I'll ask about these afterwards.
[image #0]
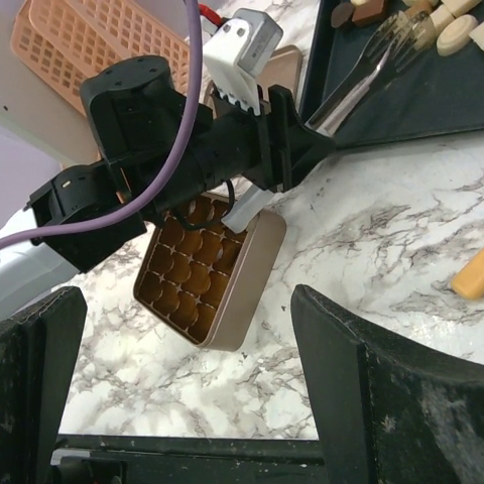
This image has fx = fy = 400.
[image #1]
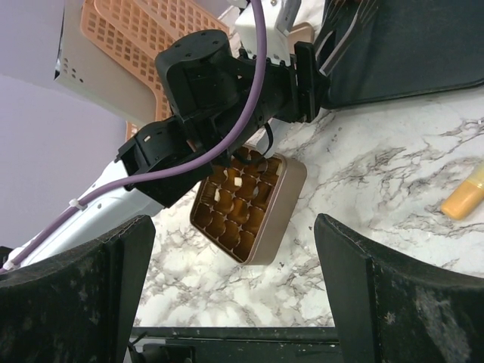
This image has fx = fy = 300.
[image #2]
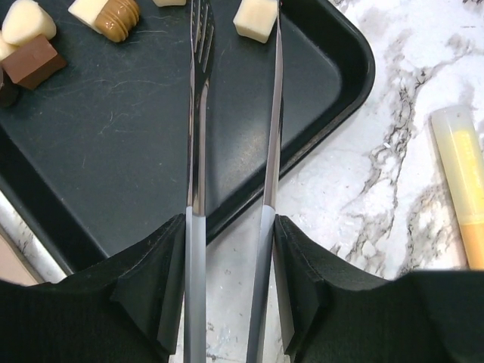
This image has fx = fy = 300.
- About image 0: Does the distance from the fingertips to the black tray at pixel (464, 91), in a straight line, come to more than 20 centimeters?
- Yes.
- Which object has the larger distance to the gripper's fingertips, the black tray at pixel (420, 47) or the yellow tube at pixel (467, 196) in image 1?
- The black tray.
